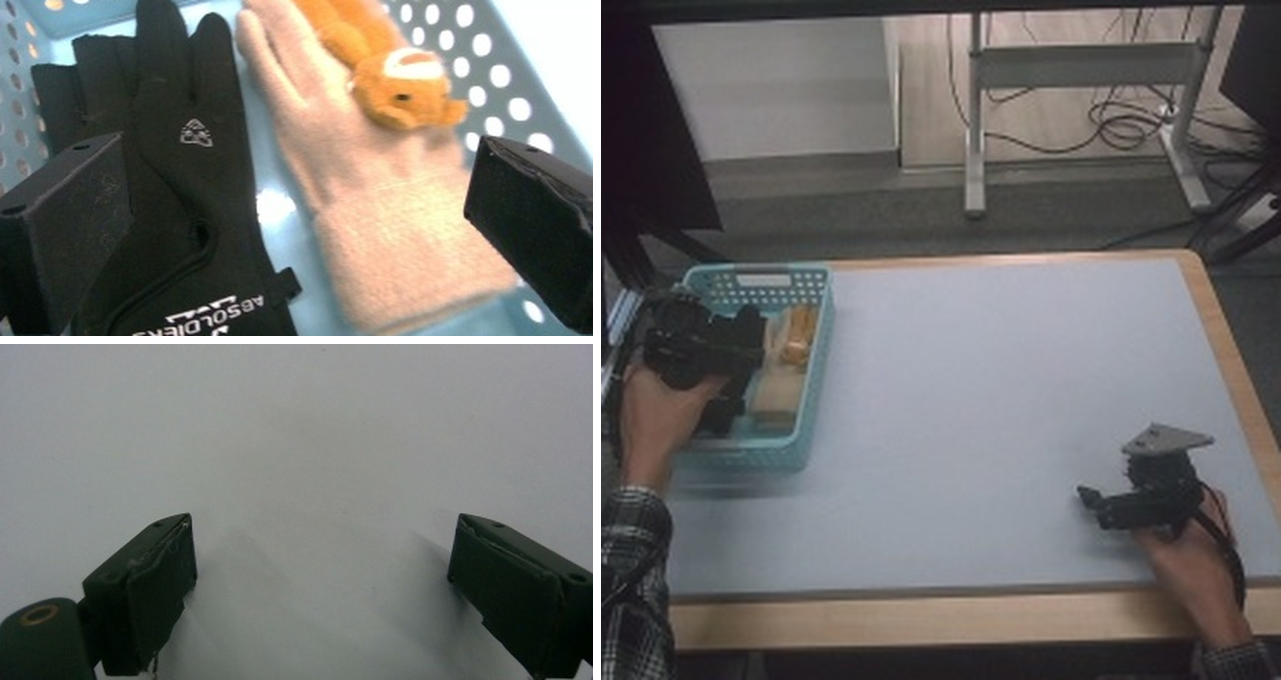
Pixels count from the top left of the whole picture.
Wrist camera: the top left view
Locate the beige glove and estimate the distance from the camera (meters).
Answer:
(357, 178), 0.160 meters

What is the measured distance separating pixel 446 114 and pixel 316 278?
95 millimetres

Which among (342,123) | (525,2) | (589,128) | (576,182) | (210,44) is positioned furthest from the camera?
(525,2)

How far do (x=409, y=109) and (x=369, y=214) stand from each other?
0.045 metres

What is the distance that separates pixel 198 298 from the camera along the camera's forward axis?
140 mm

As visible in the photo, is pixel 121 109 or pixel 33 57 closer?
pixel 121 109

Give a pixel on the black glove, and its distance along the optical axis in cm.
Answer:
(178,212), 15.0 cm

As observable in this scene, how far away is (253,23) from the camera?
0.609ft

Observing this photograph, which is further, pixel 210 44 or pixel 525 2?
pixel 525 2

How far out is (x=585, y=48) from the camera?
0.245 metres

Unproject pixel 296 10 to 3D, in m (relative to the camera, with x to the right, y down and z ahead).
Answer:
(-0.001, -0.082, 0.194)

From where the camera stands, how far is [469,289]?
0.479ft

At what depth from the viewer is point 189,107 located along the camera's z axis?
0.557ft

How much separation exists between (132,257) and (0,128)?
80 millimetres

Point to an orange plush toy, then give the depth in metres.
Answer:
(380, 57), 0.161 metres

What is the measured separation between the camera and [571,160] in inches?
5.18

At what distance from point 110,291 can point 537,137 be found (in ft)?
0.549

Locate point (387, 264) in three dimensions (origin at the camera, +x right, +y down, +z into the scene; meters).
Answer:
(0.035, 0.038, 0.149)

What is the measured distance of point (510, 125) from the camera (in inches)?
5.94

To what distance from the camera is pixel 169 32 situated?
0.613ft
